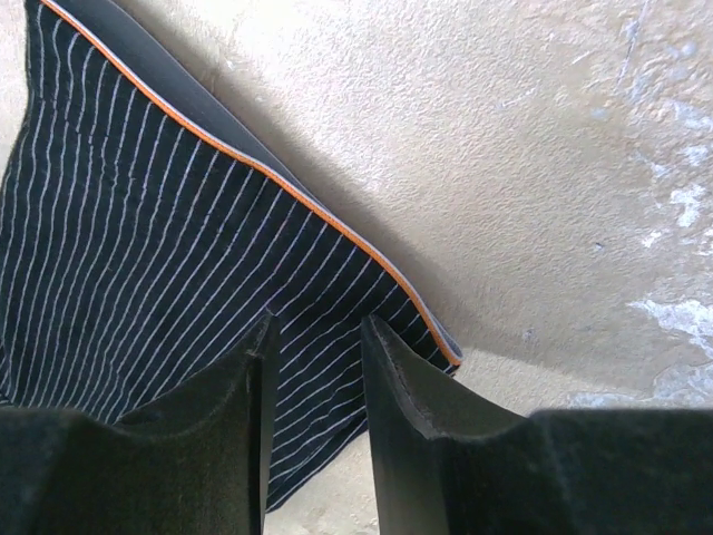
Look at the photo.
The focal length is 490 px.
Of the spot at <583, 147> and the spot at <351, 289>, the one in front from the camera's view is the spot at <583, 147>.
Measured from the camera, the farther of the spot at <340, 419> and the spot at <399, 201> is the spot at <340, 419>.
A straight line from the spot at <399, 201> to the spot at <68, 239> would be 135 millimetres long.
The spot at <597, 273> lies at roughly 123 millimetres from the camera.
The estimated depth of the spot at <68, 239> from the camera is 184 millimetres.
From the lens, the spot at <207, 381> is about 91 millimetres away.
